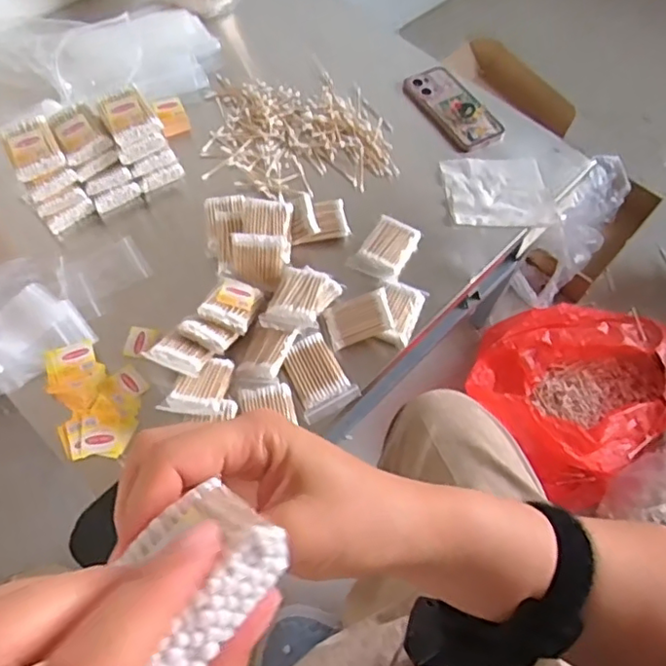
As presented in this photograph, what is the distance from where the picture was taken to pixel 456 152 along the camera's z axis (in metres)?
0.852

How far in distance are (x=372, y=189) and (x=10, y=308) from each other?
46.8 cm

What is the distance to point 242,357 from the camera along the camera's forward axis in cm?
68.0

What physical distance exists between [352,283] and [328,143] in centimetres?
21.0

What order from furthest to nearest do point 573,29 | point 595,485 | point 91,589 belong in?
1. point 573,29
2. point 595,485
3. point 91,589

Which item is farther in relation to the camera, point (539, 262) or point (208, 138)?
point (539, 262)

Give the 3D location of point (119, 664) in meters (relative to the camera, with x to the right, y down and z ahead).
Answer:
(-0.046, 0.072, 0.131)

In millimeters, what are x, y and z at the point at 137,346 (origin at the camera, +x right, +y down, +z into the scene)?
(-220, 15, 681)

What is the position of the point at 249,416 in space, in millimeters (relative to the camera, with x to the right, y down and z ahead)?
(-35, 35, 253)

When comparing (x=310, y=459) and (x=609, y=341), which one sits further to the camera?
(x=609, y=341)

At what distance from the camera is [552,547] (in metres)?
0.282

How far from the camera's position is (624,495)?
3.257 feet

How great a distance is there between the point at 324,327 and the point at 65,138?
37.8cm

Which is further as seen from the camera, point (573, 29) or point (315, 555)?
point (573, 29)

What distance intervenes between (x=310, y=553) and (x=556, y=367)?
1018 millimetres

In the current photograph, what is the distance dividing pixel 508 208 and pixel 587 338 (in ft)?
1.445

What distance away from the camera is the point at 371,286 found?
0.752 meters

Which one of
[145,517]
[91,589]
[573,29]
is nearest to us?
[91,589]

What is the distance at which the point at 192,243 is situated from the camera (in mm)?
803

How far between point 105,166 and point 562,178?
0.616 meters

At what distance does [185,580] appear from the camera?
150 mm

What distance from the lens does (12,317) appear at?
2.230 feet

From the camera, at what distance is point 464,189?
82.1cm
